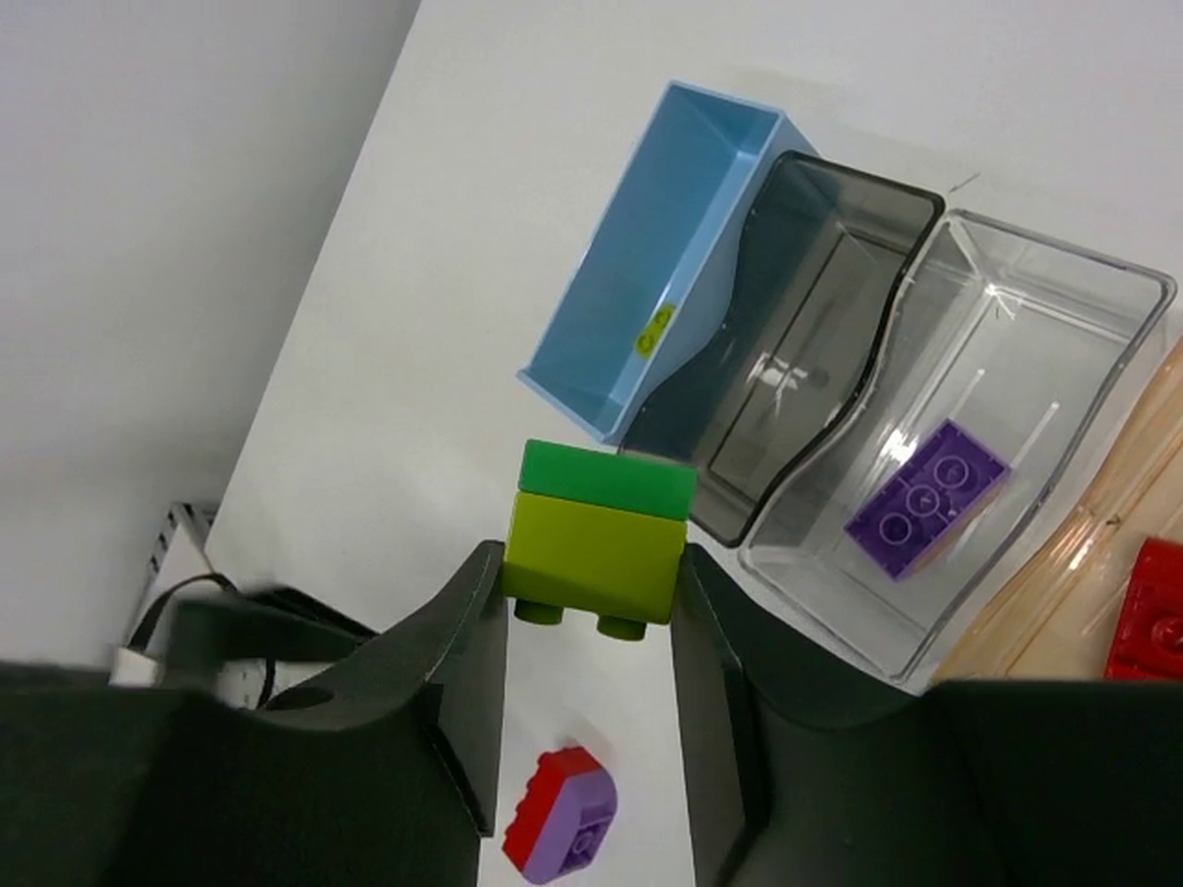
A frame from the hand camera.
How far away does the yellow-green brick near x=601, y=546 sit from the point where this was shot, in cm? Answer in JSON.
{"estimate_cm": 13}

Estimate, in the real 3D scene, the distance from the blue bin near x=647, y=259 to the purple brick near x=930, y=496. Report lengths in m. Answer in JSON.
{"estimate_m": 0.20}

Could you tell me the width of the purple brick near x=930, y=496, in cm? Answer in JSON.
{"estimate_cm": 3}

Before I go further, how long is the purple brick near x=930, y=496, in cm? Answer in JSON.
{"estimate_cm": 6}

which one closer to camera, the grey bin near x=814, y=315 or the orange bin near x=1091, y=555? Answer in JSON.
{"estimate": "orange bin"}

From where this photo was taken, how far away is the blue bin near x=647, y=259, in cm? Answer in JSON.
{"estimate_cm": 40}

